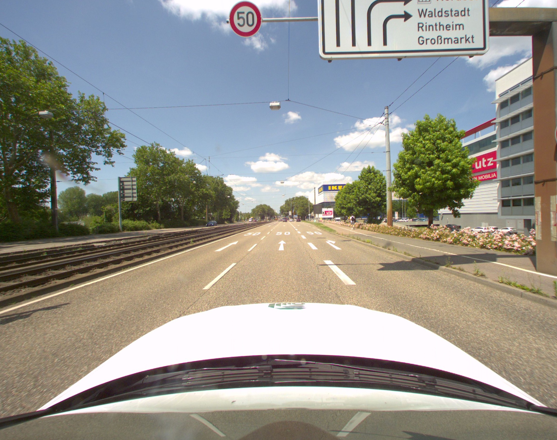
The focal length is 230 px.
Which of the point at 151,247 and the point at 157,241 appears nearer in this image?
the point at 151,247

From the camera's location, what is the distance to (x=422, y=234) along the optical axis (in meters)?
12.7

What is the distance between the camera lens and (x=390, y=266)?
7124 mm

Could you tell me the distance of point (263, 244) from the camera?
14193 mm

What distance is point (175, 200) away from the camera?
55806 mm

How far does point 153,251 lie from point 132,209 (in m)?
35.7

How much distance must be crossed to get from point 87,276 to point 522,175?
5307 centimetres

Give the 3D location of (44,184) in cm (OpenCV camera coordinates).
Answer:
(-2200, -329, 2174)

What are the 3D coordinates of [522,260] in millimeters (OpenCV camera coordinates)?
(7244, 1190, 6543)

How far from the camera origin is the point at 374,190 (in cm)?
2520

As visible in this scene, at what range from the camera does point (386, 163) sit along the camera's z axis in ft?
67.7

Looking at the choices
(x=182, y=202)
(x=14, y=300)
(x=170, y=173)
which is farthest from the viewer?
(x=182, y=202)

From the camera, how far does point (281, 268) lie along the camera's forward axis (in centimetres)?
714

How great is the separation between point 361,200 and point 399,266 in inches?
776

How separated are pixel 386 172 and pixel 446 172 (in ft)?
28.4

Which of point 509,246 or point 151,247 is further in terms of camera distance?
point 151,247

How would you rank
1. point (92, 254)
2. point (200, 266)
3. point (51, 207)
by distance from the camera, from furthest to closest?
point (51, 207) > point (92, 254) > point (200, 266)

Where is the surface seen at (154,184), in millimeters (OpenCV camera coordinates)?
(-24369, -6874, 45082)

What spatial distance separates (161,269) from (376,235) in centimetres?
1519

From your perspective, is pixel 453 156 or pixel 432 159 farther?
pixel 432 159

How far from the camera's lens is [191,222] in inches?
2351

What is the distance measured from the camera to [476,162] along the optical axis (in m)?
11.6

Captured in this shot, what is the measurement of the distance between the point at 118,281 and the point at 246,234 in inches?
718
